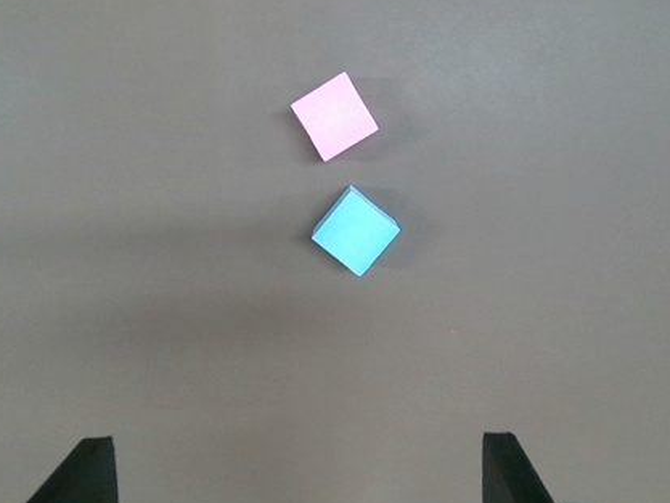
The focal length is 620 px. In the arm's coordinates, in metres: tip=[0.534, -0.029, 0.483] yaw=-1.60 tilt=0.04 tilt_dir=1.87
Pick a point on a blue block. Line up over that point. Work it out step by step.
Blue block: at (354, 232)
Spot straight below the gripper: (343, 223)
Error right in the image ≈ 0.009 m
Error up in the image ≈ -0.008 m
Image right, in the arm's axes = (cos(yaw), sin(yaw)) = (cos(-1.60), sin(-1.60)) = (-0.029, -1.000)
Image up, in the arm's axes = (-sin(yaw), cos(yaw)) = (1.000, -0.029)
Move = error right × image right + error up × image up = 0.009 × (-0.029, -1.000) + (-0.008) × (1.000, -0.029) = (-0.008, -0.009) m
Goal = tip + move = (0.534, -0.029) + (-0.008, -0.009) = (0.526, -0.038) m
Length of the move = √((-0.008)² + (-0.009)²) = 0.012 m
Already lined up (within 0.02 m)? 0.012 < 0.02, so yes
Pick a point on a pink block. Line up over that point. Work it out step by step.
Pink block: at (335, 116)
Spot straight below the gripper: (343, 223)
Error right in the image ≈ -0.007 m
Error up in the image ≈ 0.100 m
Image right, in the arm's axes = (cos(yaw), sin(yaw)) = (cos(-1.60), sin(-1.60)) = (-0.029, -1.000)
Image up, in the arm's axes = (-sin(yaw), cos(yaw)) = (1.000, -0.029)
Move = error right × image right + error up × image up = -0.007 × (-0.029, -1.000) + 0.100 × (1.000, -0.029) = (0.100, 0.004) m
Goal = tip + move = (0.534, -0.029) + (0.100, 0.004) = (0.634, -0.025) m
Length of the move = √(0.100² + 0.004²) = 0.100 m
Already lined up (within 0.02 m)? 0.100 ≥ 0.02, so no
